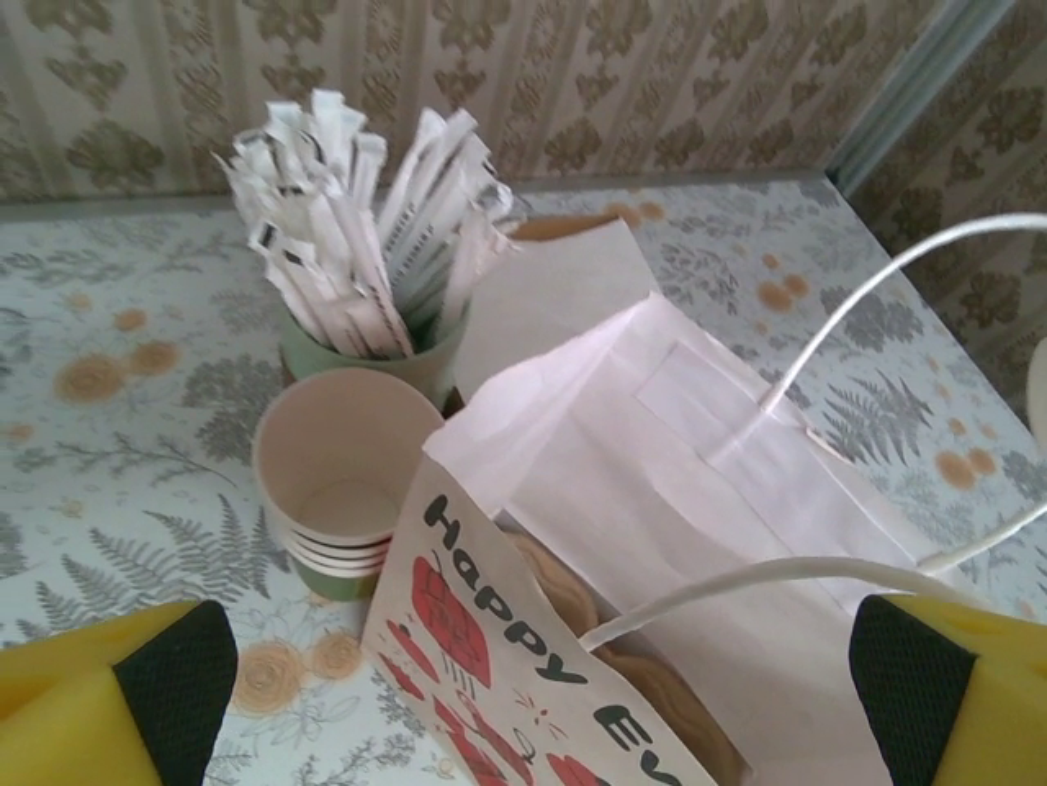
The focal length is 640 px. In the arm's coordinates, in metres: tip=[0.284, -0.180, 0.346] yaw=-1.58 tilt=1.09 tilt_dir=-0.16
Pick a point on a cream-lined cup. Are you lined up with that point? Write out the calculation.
Cream-lined cup: at (336, 454)
Where the gripper would land if lowered straight down: (382, 785)
Error right in the picture ≈ -0.051 m
Error up in the picture ≈ 0.156 m
Picture right, in the arm's axes = (cos(yaw), sin(yaw)) = (cos(-1.58), sin(-1.58)) = (-0.009, -1.000)
Picture up, in the arm's axes = (-sin(yaw), cos(yaw)) = (1.000, -0.009)
Move = error right × picture right + error up × picture up = -0.051 × (-0.009, -1.000) + 0.156 × (1.000, -0.009) = (0.156, 0.050) m
Goal = tip + move = (0.284, -0.180) + (0.156, 0.050) = (0.440, -0.130) m
Distance to move = √(0.156² + 0.050²) = 0.164 m
Lined up (within 0.02 m)? 0.164 ≥ 0.02, so no
